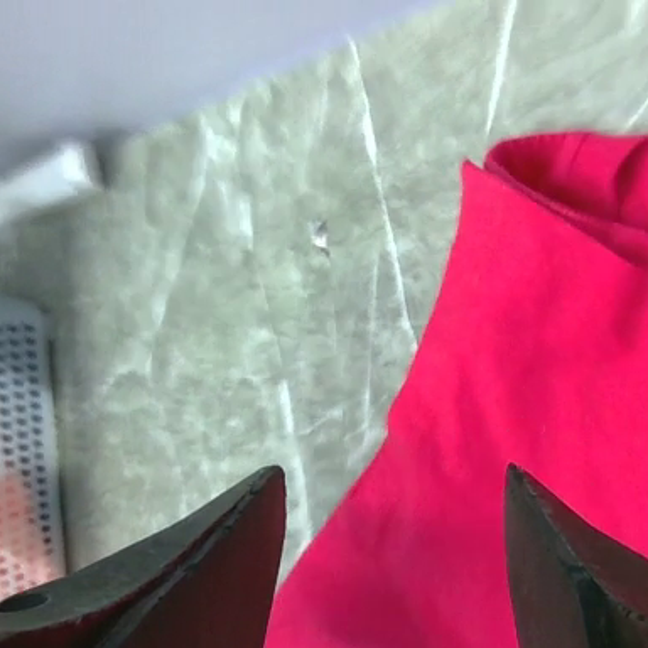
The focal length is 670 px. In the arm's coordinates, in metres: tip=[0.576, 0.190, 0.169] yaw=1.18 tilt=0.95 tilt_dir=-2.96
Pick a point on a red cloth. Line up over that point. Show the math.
Red cloth: at (613, 350)
Where the gripper would land: (622, 415)
Offset right in the image: about -0.004 m
Offset up in the image: about 0.025 m
Image right, in the arm's axes = (cos(yaw), sin(yaw)) = (cos(1.18), sin(1.18)) = (0.381, 0.925)
Image up, in the arm's axes = (-sin(yaw), cos(yaw)) = (-0.925, 0.381)
Move = offset right * image right + offset up * image up = -0.004 * (0.381, 0.925) + 0.025 * (-0.925, 0.381) = (-0.025, 0.006) m
Goal = tip + move = (0.576, 0.190) + (-0.025, 0.006) = (0.551, 0.196) m
Length of the move = sqrt((-0.025)^2 + 0.006^2) = 0.026 m
Lined up before moving (within 0.02 m)? 0.026 >= 0.02, so no
